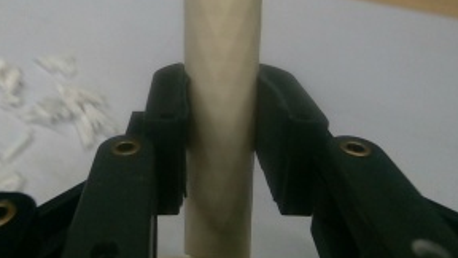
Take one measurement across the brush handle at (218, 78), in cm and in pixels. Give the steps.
Actual size ≈ 1.8 cm
Edge pixels: (190, 78), (255, 78)
Size in the image = 255 - 190 = 65 px
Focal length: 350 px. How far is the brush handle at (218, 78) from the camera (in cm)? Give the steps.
Distance = focal length · actual size / size in the image = 350 · 1.8 / 65 = 9.7 cm
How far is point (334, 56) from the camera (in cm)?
28.6
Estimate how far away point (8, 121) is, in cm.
24.4
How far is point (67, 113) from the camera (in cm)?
24.7
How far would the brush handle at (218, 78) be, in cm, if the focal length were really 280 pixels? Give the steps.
Distance = focal length · actual size / size in the image = 280 · 1.8 / 65 = 7.8 cm
